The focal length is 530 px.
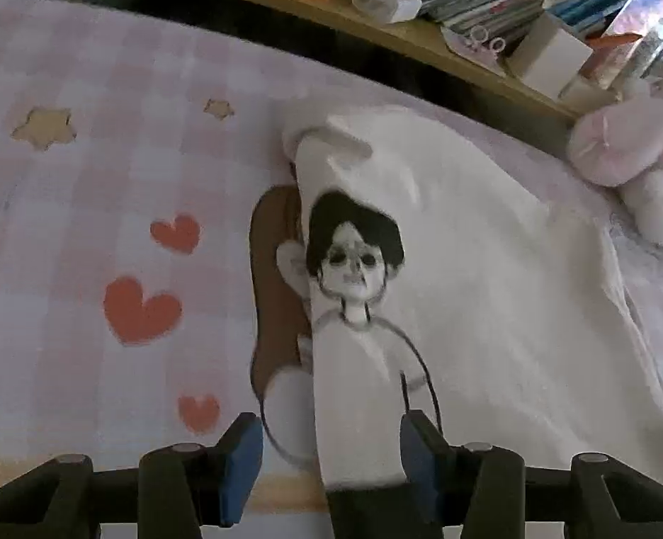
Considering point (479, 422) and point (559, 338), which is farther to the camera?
point (559, 338)

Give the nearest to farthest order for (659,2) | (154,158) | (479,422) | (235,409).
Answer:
(235,409), (479,422), (154,158), (659,2)

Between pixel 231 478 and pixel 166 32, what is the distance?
35.3 centimetres

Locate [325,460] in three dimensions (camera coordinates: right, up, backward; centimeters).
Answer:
(-0.2, -7.6, -20.2)

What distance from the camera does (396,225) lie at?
25.9 cm

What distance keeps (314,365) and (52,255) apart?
0.13m

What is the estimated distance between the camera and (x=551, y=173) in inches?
18.85

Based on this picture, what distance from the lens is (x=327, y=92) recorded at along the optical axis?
1.275 ft

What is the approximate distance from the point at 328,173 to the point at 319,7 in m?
0.21

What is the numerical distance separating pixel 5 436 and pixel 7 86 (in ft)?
0.70

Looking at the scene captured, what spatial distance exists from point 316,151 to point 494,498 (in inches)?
8.90

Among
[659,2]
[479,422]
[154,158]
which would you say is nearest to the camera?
[479,422]

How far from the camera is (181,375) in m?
0.20

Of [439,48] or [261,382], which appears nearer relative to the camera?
[261,382]

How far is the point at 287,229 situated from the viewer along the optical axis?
281 millimetres

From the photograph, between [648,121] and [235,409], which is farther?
[648,121]

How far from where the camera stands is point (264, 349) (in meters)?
0.23

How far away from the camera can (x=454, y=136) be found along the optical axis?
324mm

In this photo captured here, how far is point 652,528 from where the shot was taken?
0.06 m

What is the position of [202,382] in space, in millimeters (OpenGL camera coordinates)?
(-52, -45, -207)

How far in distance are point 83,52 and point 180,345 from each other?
0.734 ft

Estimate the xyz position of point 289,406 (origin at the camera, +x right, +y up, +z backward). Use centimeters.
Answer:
(-1.8, -5.7, -21.6)

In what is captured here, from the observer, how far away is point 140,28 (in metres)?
0.35
